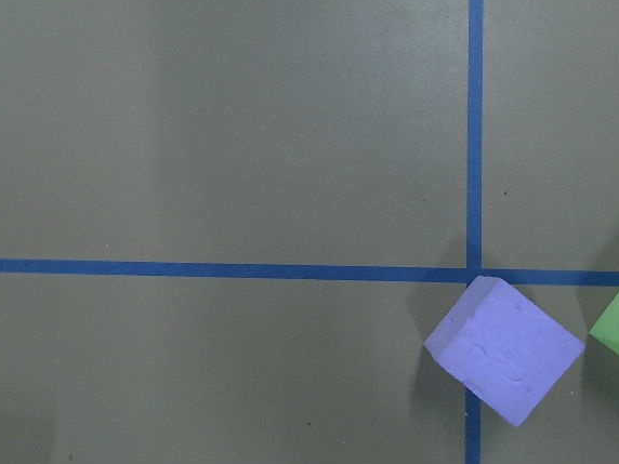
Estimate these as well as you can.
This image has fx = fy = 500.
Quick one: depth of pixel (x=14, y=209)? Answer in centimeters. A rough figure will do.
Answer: roughly 38 cm
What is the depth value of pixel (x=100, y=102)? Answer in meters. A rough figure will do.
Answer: roughly 0.38 m
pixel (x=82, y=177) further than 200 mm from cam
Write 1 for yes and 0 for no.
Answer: 1
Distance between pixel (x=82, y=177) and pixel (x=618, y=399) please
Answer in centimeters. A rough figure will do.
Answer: roughly 40 cm
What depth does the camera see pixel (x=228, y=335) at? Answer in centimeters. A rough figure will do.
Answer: roughly 36 cm
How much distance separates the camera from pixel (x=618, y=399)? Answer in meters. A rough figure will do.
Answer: roughly 0.33 m
